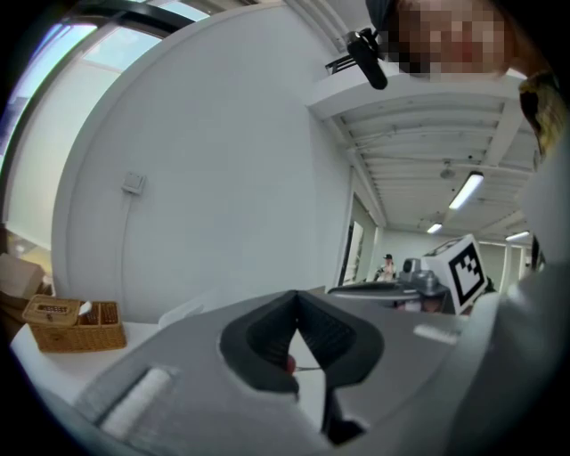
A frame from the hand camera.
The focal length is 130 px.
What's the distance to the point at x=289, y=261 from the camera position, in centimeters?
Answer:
Approx. 110.7 centimeters
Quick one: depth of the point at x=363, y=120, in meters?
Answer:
Approx. 1.273 meters
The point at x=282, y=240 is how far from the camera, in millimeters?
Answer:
Approx. 1021 millimeters
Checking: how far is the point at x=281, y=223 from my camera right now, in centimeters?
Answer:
Approx. 100.0 centimeters
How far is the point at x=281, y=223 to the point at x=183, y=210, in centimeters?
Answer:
Approx. 64.2 centimeters
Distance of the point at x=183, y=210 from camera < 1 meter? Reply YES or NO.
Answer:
YES
